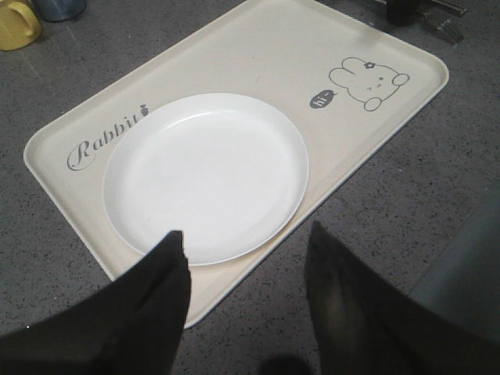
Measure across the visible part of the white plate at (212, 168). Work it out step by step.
True size ~ 18.2 cm
Edge pixels: (111, 156), (301, 199)
Apparent size = sqrt((301 - 111)**2 + (199 - 156)**2) = 195 px
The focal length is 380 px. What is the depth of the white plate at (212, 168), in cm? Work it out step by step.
Distance = focal length * true size / apparent size = 380 * 18.2 / 195 = 35.5 cm
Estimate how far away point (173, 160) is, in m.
0.37
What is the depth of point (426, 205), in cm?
32.2
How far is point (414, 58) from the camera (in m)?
0.42
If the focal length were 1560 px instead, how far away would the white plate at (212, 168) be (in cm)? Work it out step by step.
Distance = focal length * true size / apparent size = 1560 * 18.2 / 195 = 145.6 cm
